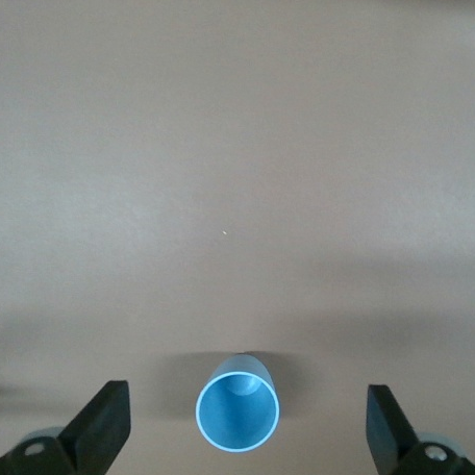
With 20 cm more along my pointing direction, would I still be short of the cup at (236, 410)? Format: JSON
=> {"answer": true}
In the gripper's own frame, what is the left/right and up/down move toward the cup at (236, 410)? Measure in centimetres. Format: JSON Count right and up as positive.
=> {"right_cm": -3.2, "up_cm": -14.1}
